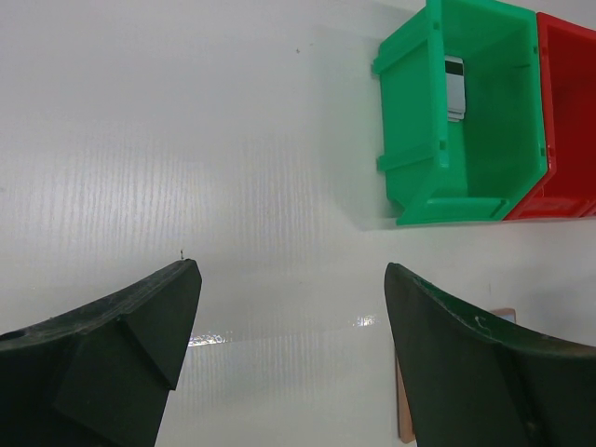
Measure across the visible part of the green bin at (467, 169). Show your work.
True size ~ 13.2 cm
Edges: (383, 114), (541, 106)
Apparent size = sqrt((541 - 383)**2 + (114 - 106)**2) = 158 px
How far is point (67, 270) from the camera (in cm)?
23.4
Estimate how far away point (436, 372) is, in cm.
8.9
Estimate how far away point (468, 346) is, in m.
0.071
